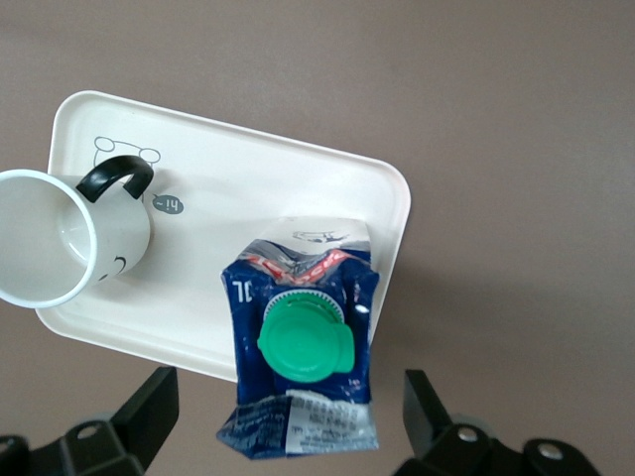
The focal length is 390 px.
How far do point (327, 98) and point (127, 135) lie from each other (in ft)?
0.571

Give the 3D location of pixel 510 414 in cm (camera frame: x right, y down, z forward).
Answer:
(17.4, 15.9, 34.7)

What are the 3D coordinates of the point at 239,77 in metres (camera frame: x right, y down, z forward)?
(-0.067, -0.134, 0.317)

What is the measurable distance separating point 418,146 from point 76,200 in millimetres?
255

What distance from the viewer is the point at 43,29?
0.320 meters

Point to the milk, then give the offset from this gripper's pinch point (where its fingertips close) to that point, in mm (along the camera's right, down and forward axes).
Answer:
(299, 298), offset (3, -38, -24)

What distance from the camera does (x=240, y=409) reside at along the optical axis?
14.5cm

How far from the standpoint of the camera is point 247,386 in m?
0.144

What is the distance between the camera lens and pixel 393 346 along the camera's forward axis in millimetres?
344

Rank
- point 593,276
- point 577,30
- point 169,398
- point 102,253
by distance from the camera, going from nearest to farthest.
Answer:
1. point 169,398
2. point 102,253
3. point 577,30
4. point 593,276

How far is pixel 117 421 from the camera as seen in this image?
0.373 ft

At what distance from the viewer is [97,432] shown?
4.20 inches

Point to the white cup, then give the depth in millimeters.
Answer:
(60, 239), 325 millimeters

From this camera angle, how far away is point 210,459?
1.218 feet

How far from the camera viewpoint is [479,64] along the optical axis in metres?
0.305

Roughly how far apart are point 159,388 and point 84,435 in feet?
0.099

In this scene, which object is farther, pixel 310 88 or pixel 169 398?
pixel 310 88

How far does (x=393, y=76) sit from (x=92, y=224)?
0.820 feet

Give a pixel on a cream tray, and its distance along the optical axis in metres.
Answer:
(249,189), 0.328 metres

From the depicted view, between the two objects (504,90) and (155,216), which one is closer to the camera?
(504,90)
